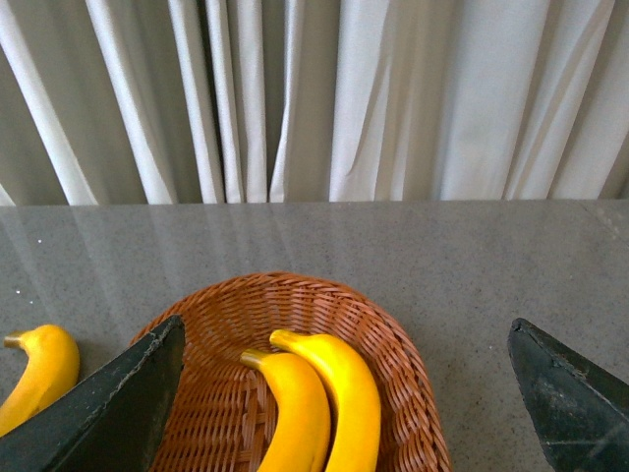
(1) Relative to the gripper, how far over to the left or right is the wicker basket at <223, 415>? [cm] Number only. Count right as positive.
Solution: -8.4
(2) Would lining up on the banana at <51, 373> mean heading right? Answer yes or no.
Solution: No.
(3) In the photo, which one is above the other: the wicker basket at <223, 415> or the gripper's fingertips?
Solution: The gripper's fingertips.
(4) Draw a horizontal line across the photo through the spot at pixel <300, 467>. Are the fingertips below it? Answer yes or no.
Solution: No.
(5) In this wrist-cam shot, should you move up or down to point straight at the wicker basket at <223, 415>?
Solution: down
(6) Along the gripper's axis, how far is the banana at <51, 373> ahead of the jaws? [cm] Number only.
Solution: 15.4
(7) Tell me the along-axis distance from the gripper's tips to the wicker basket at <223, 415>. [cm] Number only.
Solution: 13.0
